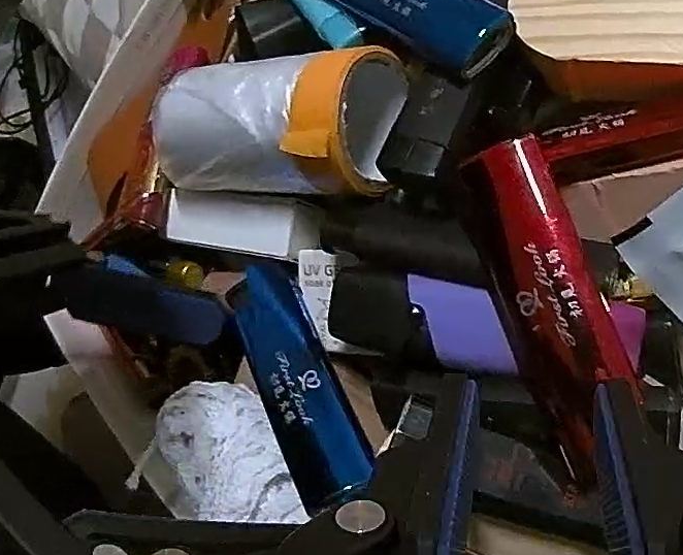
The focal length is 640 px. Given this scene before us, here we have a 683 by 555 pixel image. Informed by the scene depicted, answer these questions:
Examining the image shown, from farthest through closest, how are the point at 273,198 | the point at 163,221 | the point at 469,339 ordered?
1. the point at 163,221
2. the point at 273,198
3. the point at 469,339

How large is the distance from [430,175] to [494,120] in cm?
2.8

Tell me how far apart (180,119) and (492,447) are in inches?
5.35

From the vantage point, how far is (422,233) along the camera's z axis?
0.540ft

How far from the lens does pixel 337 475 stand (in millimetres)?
157

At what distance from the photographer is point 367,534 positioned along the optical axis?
0.259 ft

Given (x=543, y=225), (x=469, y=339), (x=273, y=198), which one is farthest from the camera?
(x=273, y=198)

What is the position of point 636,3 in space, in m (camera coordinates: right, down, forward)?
(0.074, -0.072, 0.142)

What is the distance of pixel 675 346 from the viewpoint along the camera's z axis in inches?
5.65

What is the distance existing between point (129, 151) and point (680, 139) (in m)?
0.21

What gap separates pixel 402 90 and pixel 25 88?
69.6cm

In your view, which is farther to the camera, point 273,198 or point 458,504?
point 273,198

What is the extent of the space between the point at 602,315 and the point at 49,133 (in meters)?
0.73

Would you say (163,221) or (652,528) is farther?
(163,221)

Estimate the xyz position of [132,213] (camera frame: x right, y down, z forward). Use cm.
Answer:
(-7.8, -2.2, 22.5)

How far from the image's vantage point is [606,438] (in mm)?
93

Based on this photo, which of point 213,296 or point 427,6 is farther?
point 213,296

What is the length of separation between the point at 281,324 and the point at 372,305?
3.1 cm

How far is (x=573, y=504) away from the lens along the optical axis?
13.7 centimetres

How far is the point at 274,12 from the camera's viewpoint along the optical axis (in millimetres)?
212

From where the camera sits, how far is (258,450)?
6.67 inches

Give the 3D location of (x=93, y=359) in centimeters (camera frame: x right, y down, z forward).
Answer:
(-10.7, 3.5, 25.5)

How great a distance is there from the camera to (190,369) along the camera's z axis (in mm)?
241
